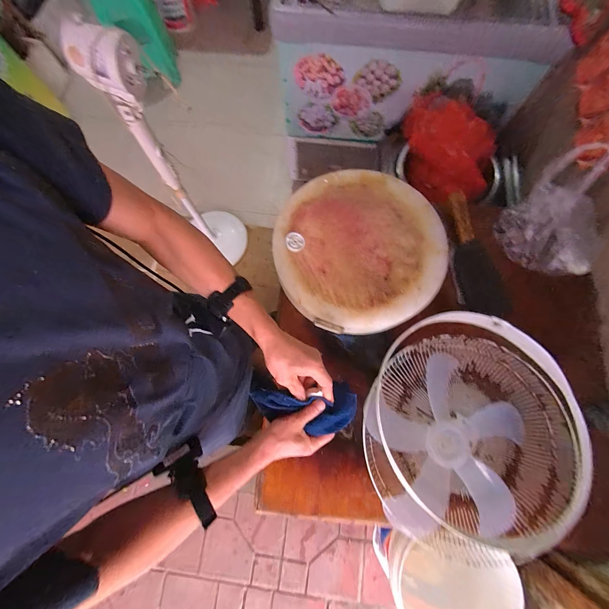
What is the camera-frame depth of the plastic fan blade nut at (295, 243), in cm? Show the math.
Edges: (294, 231), (294, 253)
Physical size across the line of sight ≈ 5.1 cm
Size in pixels = 253 - 231 = 22 px
Focal length ≈ 270 px
Distance from the camera = focal length · physical size / size in pixels = 270 · 5.1 / 22 = 62.6 cm
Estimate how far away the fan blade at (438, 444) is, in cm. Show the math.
Edges: (431, 355), (431, 533)
Physical size across the line of sight ≈ 40.2 cm
Size in pixels = 533 - 355 = 178 px
Distance from the camera = focal length · physical size / size in pixels = 270 · 40.2 / 178 = 61.0 cm
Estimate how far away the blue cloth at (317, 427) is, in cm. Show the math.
Edges: (251, 400), (356, 395)
Physical size across the line of sight ≈ 18.3 cm
Size in pixels = √((356 - 251)² + (400 - 395)²) = 105 px
Distance from the camera = focal length · physical size / size in pixels = 270 · 18.3 / 105 = 47.1 cm
